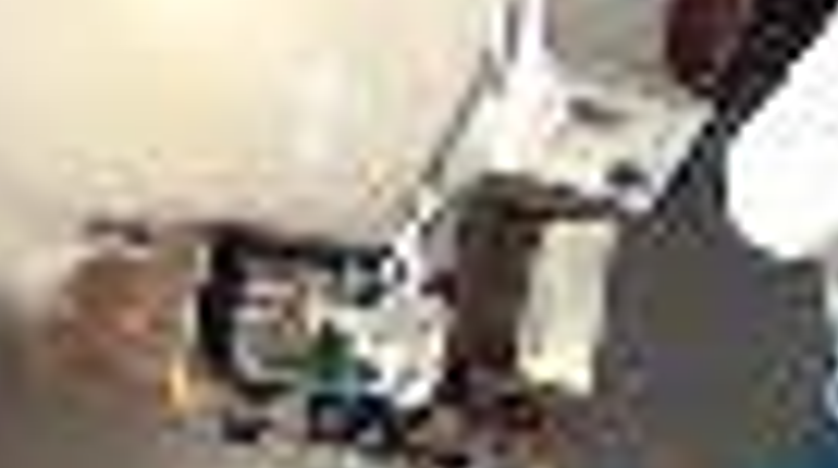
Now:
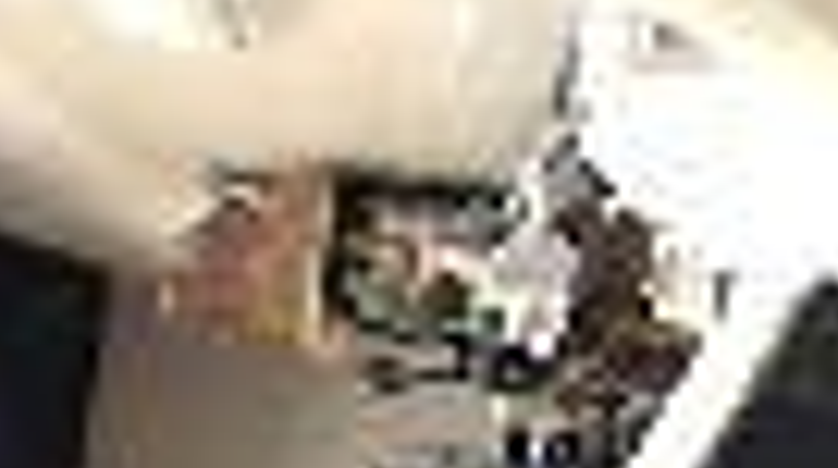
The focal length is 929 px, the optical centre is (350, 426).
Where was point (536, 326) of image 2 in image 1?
[409, 377]
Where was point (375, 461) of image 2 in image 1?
out of view
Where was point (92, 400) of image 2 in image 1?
out of view
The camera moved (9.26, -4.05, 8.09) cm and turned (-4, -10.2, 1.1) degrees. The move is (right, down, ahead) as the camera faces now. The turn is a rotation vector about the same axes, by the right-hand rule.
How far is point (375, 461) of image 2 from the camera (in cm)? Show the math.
Match in image 1: out of view, so can't triangulate
Estimated depth ≈ 564.7 cm
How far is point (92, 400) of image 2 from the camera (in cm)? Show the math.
Match in image 1: out of view, so can't triangulate
Estimated depth ≈ 619.3 cm
